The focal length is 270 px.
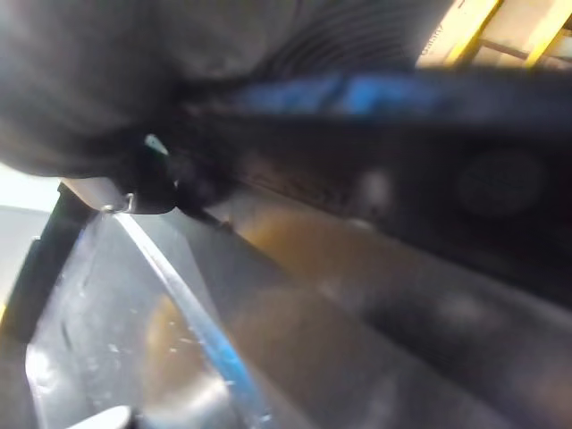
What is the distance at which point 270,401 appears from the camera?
0.201 ft

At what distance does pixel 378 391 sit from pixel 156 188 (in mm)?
75

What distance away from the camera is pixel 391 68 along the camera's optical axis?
0.060 meters

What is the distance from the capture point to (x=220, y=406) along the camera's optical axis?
6.7 centimetres

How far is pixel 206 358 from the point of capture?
0.074 metres

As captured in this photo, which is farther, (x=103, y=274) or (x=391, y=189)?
(x=103, y=274)

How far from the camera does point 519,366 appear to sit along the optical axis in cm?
4.0

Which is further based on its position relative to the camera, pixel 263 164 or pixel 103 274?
pixel 103 274

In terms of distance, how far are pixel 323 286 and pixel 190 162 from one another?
0.058 m

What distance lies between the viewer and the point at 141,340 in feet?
0.307

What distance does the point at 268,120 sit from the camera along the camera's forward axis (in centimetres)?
7.1

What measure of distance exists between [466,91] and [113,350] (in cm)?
14.8

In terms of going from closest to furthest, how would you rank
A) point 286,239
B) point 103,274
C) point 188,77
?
1. point 188,77
2. point 286,239
3. point 103,274

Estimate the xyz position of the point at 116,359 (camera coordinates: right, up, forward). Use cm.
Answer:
(-6.0, -5.0, 10.0)

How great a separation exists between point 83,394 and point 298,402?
103 mm

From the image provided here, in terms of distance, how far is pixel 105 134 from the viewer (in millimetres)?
48

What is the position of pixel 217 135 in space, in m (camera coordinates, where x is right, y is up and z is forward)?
(-0.017, 0.025, 0.074)

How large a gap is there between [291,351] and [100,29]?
0.066 meters

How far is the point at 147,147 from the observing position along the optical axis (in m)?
0.076

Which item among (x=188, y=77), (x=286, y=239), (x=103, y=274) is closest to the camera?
(x=188, y=77)

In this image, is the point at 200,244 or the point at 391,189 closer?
the point at 391,189

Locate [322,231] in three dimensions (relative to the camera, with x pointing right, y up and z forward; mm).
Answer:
(10, -2, 64)

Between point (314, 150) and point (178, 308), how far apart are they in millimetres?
64
